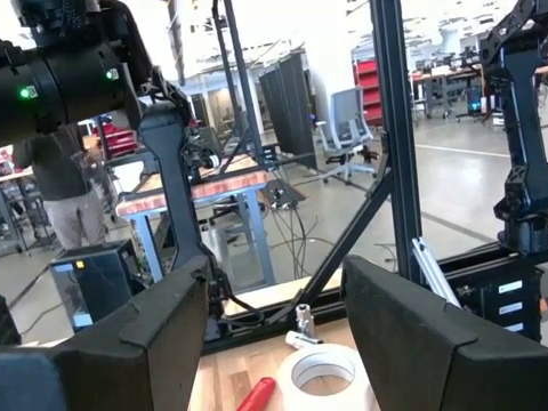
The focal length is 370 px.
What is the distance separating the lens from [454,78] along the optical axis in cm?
555.1

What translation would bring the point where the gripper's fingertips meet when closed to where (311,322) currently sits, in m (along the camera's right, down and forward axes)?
(0.055, 0.166, 0.483)

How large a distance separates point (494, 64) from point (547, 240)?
33.4 centimetres

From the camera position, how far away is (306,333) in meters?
0.587

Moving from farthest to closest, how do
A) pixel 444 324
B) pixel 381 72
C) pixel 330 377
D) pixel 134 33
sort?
pixel 381 72 → pixel 330 377 → pixel 134 33 → pixel 444 324

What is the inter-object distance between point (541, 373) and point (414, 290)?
37 mm

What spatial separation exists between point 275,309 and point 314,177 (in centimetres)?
470.5

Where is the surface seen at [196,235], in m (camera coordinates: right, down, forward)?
(-0.121, 0.047, 0.570)

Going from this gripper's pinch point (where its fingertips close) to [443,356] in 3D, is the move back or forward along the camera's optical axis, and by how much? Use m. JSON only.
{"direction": "back", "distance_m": 0.046}

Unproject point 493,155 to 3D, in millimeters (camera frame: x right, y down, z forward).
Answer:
(2511, -570, 4413)

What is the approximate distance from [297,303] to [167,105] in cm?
37.7

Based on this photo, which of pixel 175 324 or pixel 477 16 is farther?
pixel 477 16

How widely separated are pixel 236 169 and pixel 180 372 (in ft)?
6.897

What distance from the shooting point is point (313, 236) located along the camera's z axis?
346.4 cm

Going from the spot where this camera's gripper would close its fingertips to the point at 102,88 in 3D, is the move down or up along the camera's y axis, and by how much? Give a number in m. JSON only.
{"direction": "up", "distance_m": 0.106}

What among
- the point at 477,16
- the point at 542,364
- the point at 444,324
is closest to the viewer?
the point at 542,364

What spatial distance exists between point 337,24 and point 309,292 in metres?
4.609

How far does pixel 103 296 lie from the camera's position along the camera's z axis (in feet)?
7.641

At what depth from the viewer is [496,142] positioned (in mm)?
4792

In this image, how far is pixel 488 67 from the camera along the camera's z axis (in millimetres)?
658

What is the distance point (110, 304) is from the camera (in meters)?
2.341

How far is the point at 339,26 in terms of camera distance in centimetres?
455.0

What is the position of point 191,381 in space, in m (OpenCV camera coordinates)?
(-0.019, 0.041, 0.084)

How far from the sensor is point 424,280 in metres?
0.656

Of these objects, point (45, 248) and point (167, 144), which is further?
point (45, 248)

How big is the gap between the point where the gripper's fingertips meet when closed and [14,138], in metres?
0.224

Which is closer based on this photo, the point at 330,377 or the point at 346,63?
the point at 330,377
